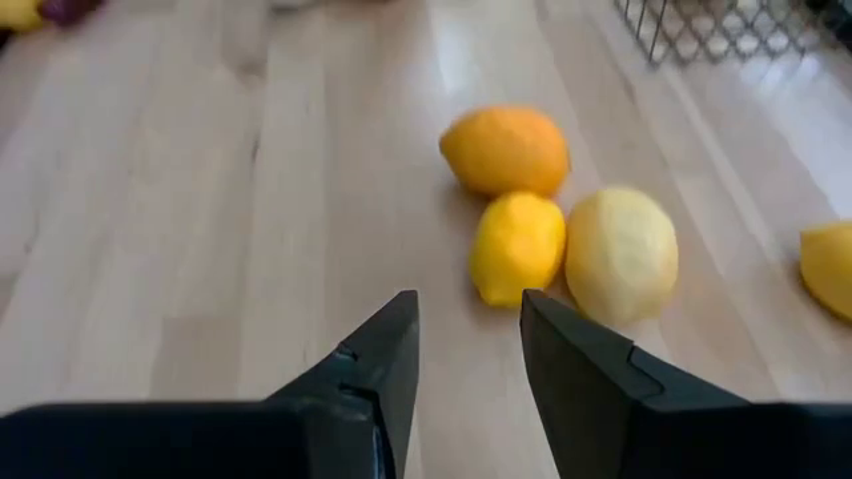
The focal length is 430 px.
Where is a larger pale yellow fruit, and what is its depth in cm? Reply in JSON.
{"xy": [622, 241], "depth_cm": 21.2}
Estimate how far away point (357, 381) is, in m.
0.062
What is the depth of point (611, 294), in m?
0.213
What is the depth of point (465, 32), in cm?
37.6
